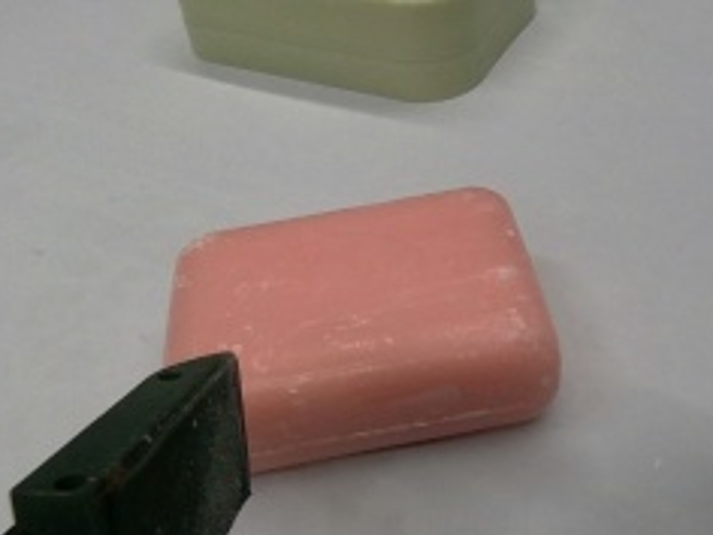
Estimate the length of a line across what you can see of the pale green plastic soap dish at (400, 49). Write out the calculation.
Actual size ≈ 11.7 cm
Edges: (194, 49), (503, 49)
Apparent size = 503 - 194 = 309 px
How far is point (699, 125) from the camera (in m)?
0.204
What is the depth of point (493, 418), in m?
0.135
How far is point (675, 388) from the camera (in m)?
0.148
